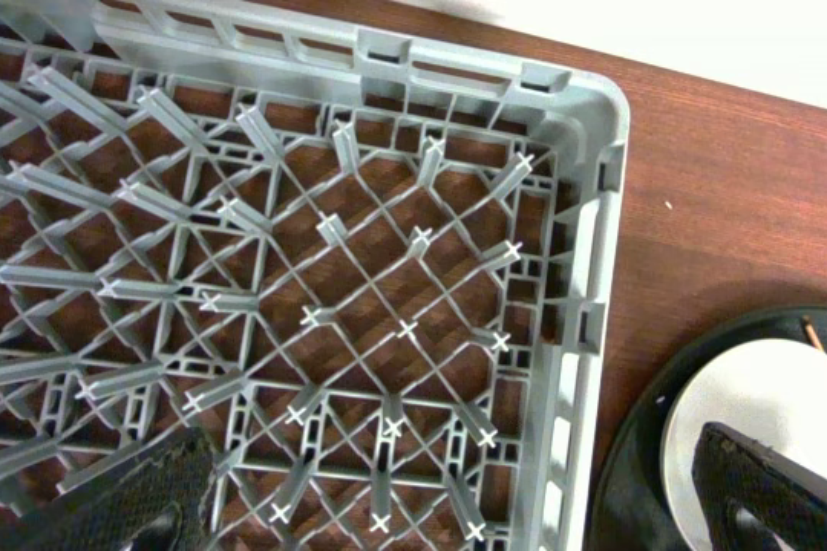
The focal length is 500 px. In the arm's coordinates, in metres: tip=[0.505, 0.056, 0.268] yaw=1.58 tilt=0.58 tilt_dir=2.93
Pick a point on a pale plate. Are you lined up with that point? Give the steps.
Pale plate: pixel (774, 387)
Going straight down, the gripper lands at: (403, 361)
Gap right in the picture ≈ 0.294 m
Gap up in the picture ≈ -0.021 m
Picture right, in the arm's axes = (cos(yaw), sin(yaw)) = (cos(1.58), sin(1.58)) = (-0.009, 1.000)
Picture up, in the arm's axes = (-sin(yaw), cos(yaw)) = (-1.000, -0.009)
Move = gap right · picture right + gap up · picture up = 0.294 · (-0.009, 1.000) + (-0.021) · (-1.000, -0.009) = (0.018, 0.294) m
New position = tip + move = (0.505, 0.056) + (0.018, 0.294) = (0.523, 0.350) m
Length of the move = √(0.018² + 0.294²) = 0.295 m
Lined up (within 0.02 m)? 0.295 ≥ 0.02, so no
